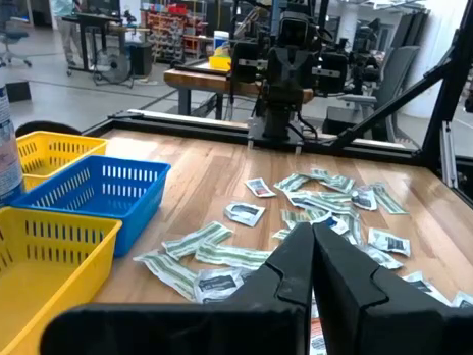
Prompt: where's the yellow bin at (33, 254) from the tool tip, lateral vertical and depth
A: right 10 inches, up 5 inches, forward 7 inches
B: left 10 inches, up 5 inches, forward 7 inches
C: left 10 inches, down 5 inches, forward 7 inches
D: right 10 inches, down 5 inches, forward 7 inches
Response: C

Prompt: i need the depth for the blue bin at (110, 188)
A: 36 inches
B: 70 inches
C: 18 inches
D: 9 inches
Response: C

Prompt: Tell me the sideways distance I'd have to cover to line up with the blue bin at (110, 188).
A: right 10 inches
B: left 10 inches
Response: B

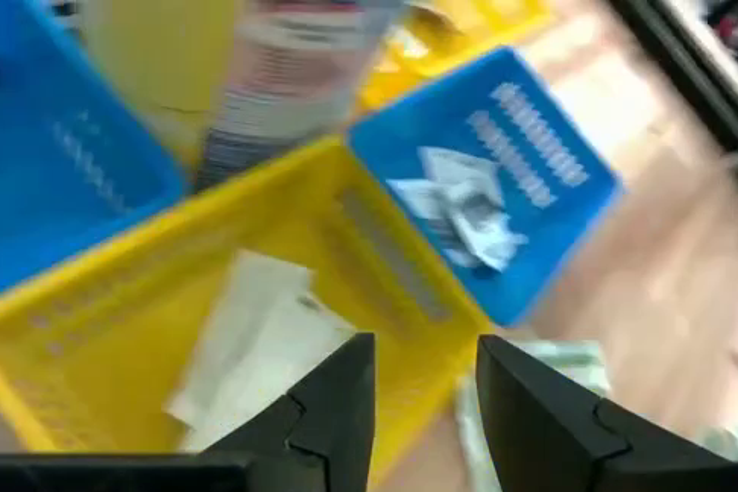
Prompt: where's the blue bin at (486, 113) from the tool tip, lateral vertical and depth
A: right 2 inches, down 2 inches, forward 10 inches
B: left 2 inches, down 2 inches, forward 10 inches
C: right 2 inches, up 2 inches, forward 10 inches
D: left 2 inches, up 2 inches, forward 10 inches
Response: C

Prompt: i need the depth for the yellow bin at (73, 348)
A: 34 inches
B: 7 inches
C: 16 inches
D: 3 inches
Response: B

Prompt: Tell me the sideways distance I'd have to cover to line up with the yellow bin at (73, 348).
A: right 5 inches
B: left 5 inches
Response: B

